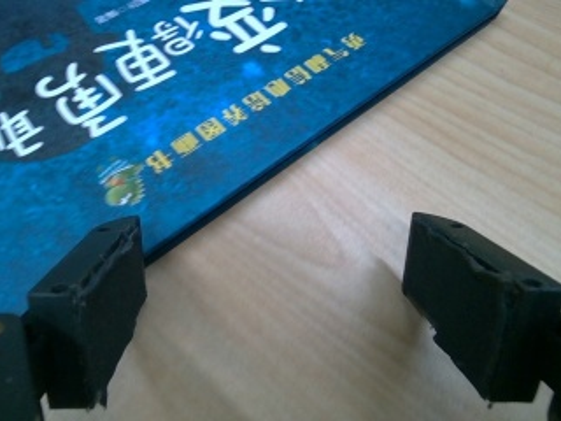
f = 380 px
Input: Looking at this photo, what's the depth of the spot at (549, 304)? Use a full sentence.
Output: Looking through the camera, the spot at (549, 304) is about 6.5 cm away.
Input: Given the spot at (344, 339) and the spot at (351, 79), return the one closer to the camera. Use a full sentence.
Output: Checking the spot at (344, 339) against the spot at (351, 79), the one with less depth is the spot at (344, 339).
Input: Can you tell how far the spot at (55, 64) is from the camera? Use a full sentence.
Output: The spot at (55, 64) has a depth from the camera of 14.4 cm.
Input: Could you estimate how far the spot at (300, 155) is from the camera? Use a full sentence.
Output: The z-distance from the camera to the spot at (300, 155) is 13.7 cm.
